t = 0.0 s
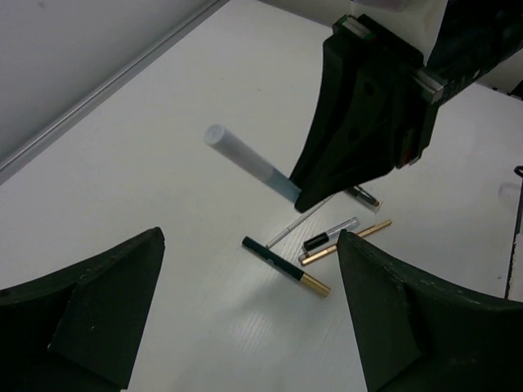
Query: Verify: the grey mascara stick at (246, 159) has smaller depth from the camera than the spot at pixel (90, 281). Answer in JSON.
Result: {"estimate": false}
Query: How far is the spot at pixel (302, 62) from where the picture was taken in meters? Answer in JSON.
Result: {"estimate_m": 0.660}
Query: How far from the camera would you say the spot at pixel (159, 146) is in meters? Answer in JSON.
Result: {"estimate_m": 0.523}
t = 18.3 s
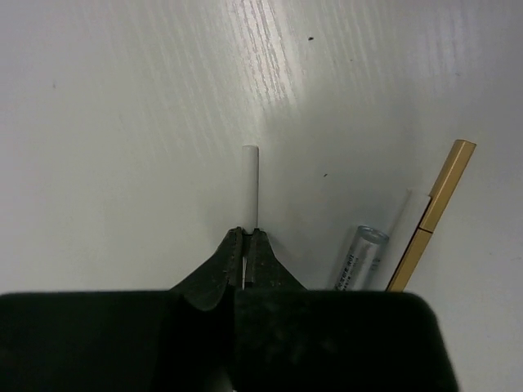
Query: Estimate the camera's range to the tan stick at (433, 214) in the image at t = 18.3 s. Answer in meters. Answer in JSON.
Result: {"estimate_m": 0.135}
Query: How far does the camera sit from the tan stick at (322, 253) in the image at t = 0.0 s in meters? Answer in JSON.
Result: {"estimate_m": 0.439}
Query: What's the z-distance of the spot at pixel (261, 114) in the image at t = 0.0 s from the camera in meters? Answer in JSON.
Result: {"estimate_m": 0.575}
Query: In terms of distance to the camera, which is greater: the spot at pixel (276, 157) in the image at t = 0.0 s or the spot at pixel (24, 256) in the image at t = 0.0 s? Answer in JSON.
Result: {"estimate": "spot at pixel (276, 157) in the image at t = 0.0 s"}
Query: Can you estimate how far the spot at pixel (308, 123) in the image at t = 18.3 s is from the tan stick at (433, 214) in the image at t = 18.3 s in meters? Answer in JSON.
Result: {"estimate_m": 0.066}
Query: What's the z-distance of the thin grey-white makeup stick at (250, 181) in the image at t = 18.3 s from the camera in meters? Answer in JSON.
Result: {"estimate_m": 0.143}
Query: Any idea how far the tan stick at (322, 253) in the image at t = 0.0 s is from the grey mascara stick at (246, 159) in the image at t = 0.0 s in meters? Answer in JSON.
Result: {"estimate_m": 0.284}
